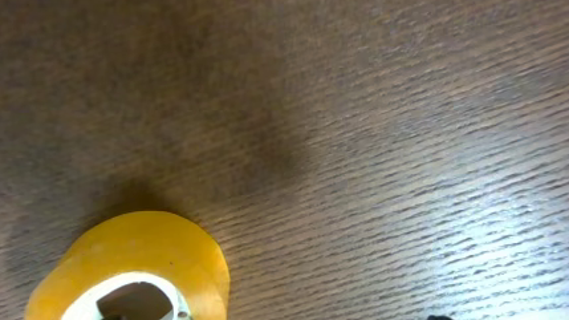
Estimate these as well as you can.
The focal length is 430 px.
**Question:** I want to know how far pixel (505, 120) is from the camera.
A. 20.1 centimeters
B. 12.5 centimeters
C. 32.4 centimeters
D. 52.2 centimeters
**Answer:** B.

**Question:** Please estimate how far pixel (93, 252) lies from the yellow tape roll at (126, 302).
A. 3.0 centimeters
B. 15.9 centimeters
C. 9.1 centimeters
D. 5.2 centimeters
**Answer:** A.

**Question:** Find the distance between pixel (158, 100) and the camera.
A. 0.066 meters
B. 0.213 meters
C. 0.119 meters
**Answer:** C.

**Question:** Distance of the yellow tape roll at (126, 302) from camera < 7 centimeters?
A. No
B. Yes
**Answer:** A.

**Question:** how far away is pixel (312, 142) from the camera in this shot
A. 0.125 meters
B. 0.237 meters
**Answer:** A.

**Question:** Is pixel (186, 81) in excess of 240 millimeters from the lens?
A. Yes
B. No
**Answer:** B.

